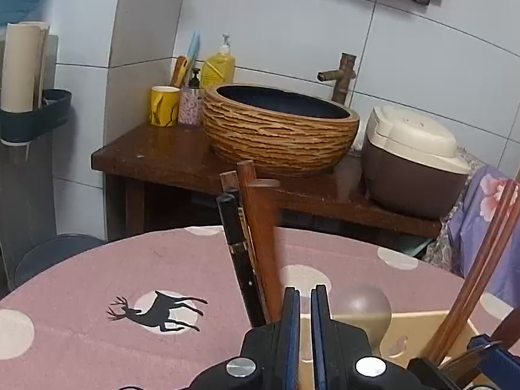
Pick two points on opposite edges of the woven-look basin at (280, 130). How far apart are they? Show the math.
Physical size ~ 34.5 cm
Edges: (201, 117), (349, 149)
Size in the image = sqrt((349 - 201)**2 + (149 - 117)**2) = 151 px
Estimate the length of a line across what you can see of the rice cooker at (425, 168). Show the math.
Physical size ~ 23.0 cm
Edges: (362, 147), (466, 182)
Size in the image = sqrt((466 - 362)**2 + (182 - 147)**2) = 110 px
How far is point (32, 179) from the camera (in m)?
0.69
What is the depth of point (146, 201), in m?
0.78
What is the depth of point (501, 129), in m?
1.13
